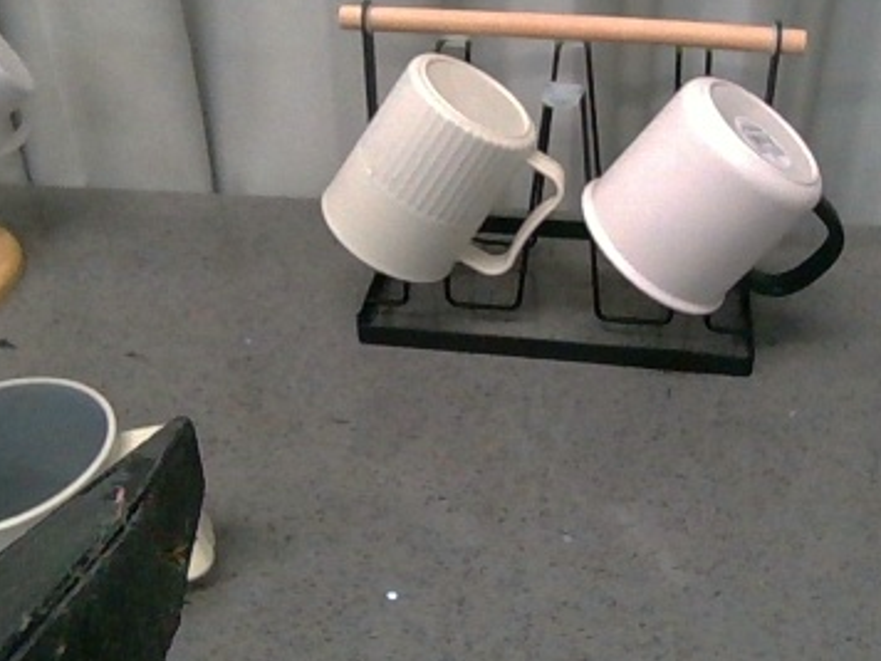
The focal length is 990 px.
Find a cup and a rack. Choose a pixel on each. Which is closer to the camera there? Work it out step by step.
Cup: pixel (451, 137), depth ≈ 47.9 cm
Rack: pixel (562, 308), depth ≈ 59.3 cm
Comparison: 47.9 < 59.3
Answer: cup
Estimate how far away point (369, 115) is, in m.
0.554
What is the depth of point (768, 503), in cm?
46.3
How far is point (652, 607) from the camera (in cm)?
41.2
